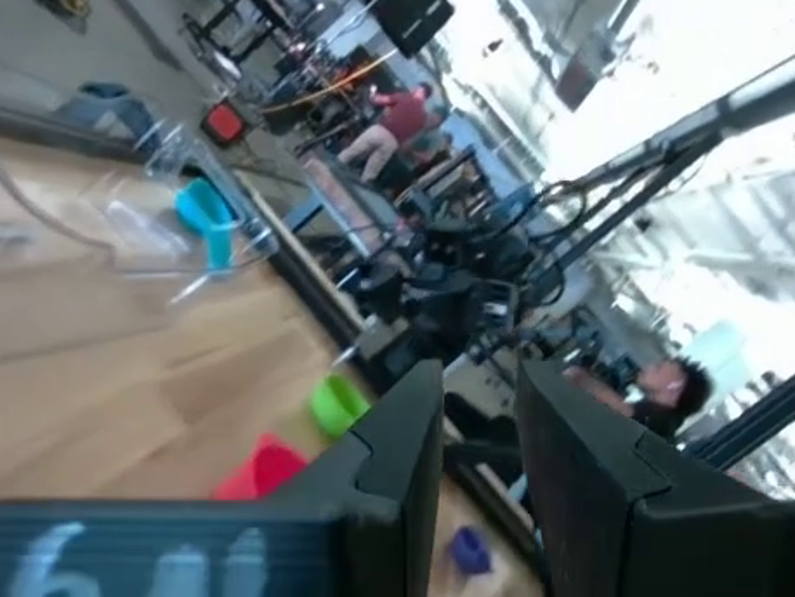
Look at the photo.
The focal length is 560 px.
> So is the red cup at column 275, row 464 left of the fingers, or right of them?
left
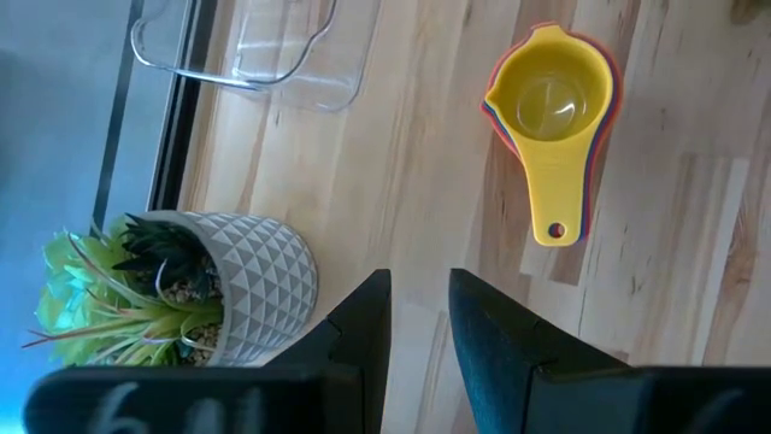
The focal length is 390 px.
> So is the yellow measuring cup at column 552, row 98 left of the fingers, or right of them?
right
